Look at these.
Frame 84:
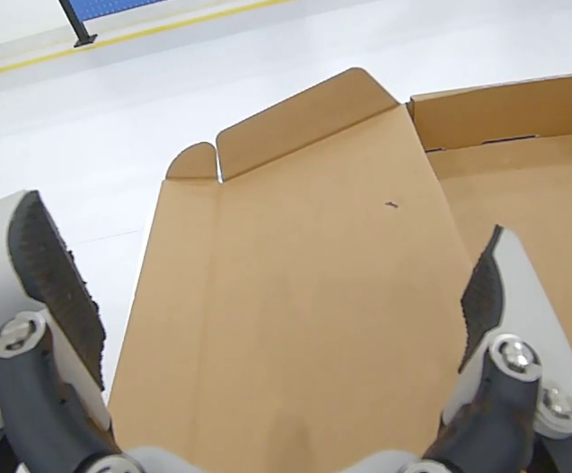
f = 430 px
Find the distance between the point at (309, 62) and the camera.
182.6 cm
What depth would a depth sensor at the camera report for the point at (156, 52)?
208.5 cm
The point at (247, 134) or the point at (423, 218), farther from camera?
the point at (247, 134)
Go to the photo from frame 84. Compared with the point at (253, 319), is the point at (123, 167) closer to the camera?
no
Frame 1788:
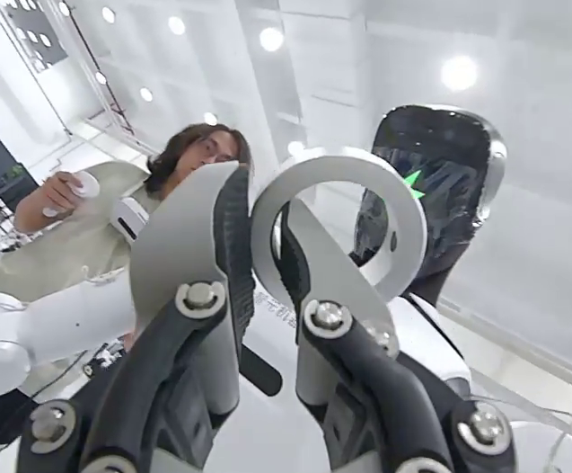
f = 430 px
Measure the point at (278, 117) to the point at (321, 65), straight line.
95.5 cm
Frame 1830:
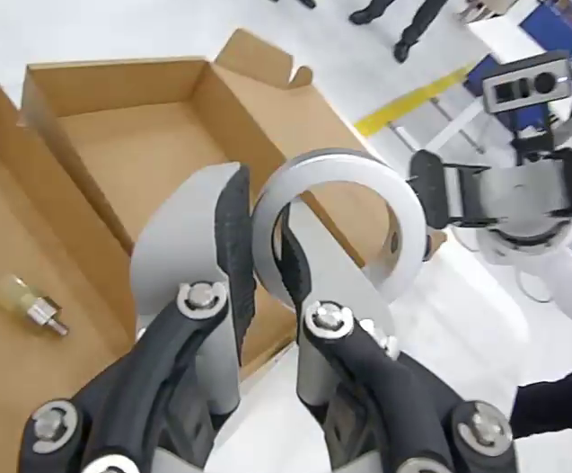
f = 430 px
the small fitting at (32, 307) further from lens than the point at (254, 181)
no
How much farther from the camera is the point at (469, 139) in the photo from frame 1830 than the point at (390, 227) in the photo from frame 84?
249.5 cm
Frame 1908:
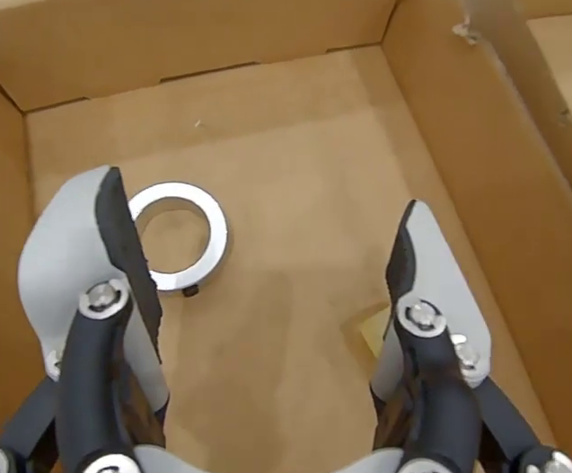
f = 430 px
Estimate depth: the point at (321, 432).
18.3 cm
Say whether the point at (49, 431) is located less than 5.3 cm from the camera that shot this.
no
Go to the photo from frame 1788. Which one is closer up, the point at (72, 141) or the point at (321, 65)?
the point at (321, 65)
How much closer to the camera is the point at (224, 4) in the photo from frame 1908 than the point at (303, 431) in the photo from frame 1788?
18.8 cm
